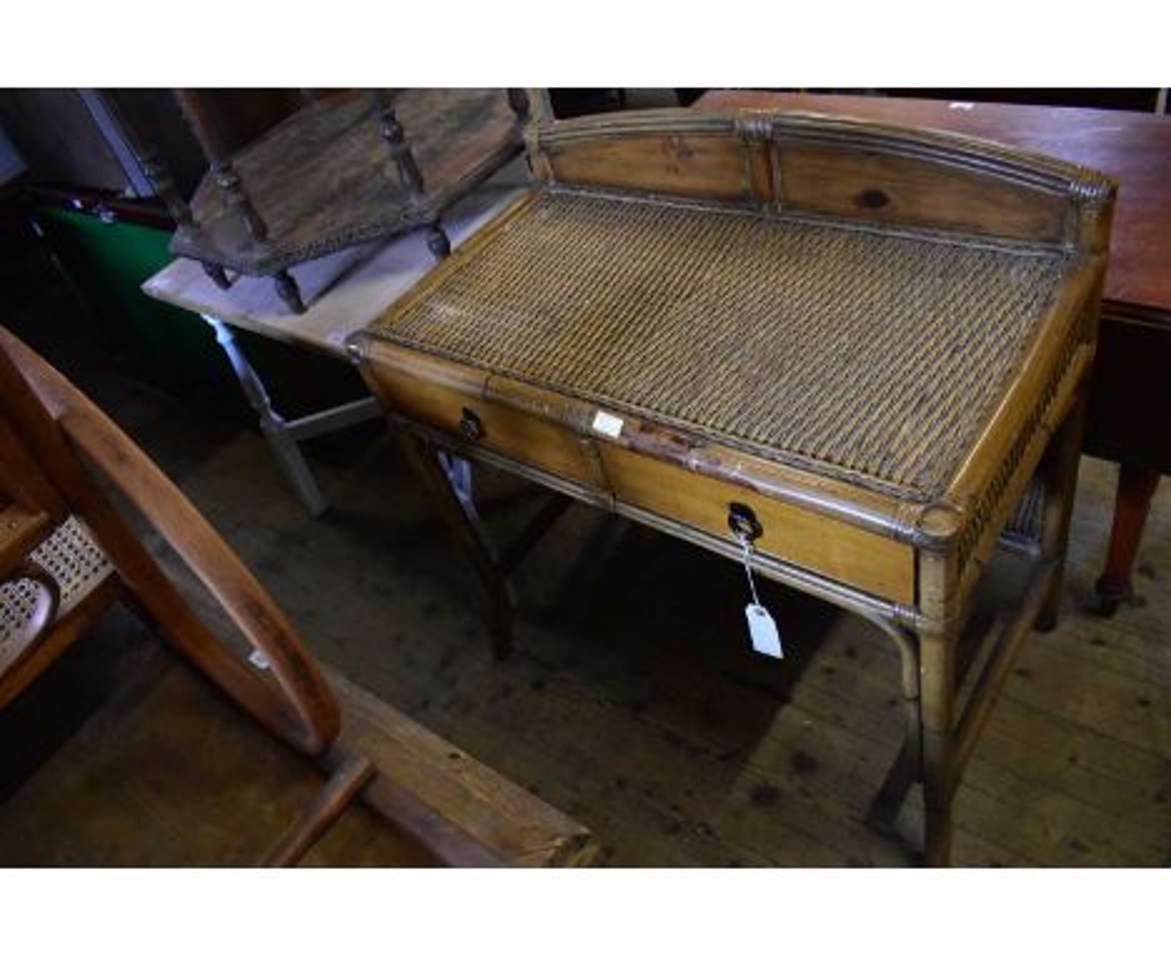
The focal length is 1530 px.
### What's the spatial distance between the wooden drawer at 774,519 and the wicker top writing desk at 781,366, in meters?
0.190 m or so.

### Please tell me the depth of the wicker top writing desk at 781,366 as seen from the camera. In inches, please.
73.2 in or so.

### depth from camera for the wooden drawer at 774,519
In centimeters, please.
The camera is 181.8 cm from the wooden drawer at 774,519.

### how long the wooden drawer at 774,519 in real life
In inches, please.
Best guess, 15.5 in.

